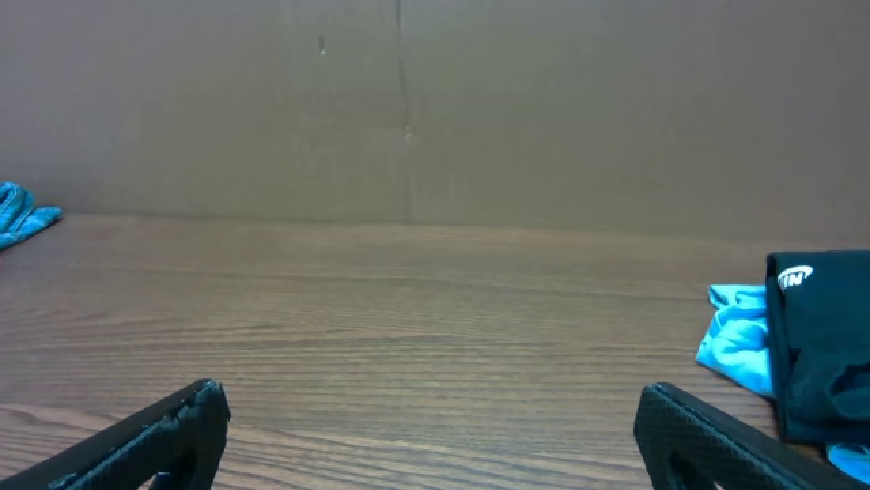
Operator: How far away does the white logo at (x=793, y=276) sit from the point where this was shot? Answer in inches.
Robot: About 13.8 inches
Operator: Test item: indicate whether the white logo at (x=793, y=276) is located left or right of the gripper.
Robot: Right
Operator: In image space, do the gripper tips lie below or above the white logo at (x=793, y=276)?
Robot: Below
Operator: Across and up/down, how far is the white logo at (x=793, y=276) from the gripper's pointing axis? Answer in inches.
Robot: Right: 11.4 inches, down: 3.9 inches
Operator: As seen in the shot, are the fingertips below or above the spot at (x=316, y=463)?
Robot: Above
